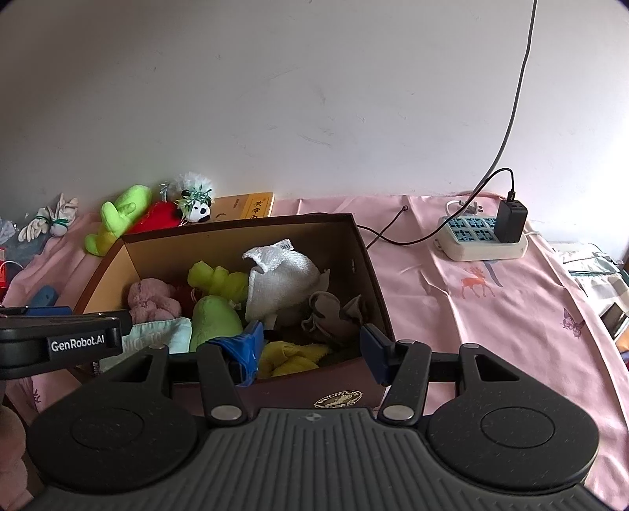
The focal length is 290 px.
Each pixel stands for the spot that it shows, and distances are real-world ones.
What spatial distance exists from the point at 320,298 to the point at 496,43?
0.613m

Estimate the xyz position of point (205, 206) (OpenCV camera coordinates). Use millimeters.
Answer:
(-217, -96, 552)

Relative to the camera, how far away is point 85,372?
18.3cm

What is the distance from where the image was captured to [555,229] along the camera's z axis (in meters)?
0.677

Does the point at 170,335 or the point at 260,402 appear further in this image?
the point at 170,335

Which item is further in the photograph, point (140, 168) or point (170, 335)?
point (140, 168)

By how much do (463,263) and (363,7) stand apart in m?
0.485

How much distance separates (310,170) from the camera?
0.587 meters

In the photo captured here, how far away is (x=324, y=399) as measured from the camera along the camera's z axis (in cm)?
22.4

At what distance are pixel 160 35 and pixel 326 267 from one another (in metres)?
0.540

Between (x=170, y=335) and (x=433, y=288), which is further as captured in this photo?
(x=433, y=288)

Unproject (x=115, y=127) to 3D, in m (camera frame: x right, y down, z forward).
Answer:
(-0.439, -0.283, 0.492)

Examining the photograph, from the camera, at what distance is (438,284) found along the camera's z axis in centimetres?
39.1

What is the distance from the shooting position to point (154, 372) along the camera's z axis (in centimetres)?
6.7

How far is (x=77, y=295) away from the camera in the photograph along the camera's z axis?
1.325 feet

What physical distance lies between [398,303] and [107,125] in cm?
68.3

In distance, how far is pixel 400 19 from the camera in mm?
389
